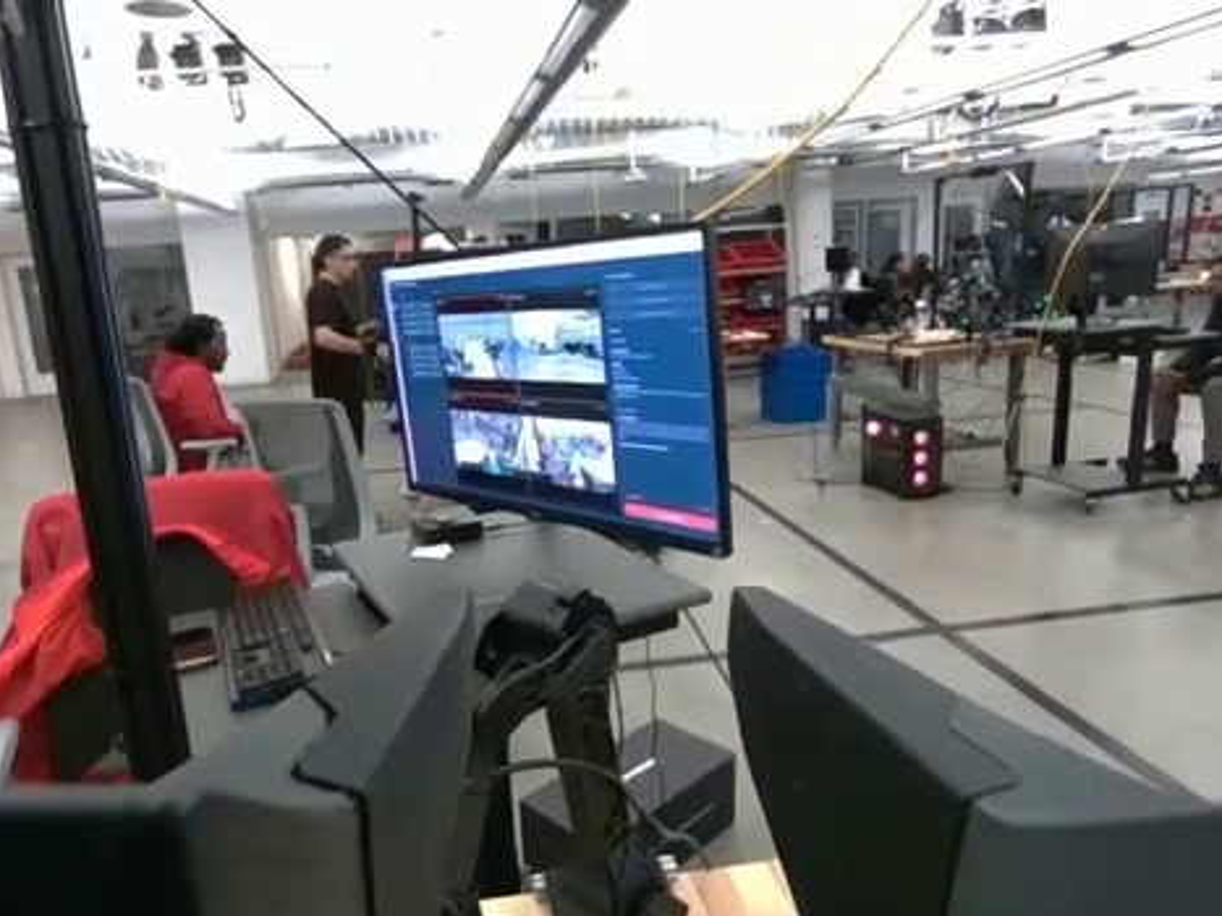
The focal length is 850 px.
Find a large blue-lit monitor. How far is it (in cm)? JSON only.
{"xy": [558, 354], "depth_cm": 123.5}
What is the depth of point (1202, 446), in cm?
453.5
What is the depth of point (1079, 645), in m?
3.16
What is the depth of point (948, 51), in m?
5.22
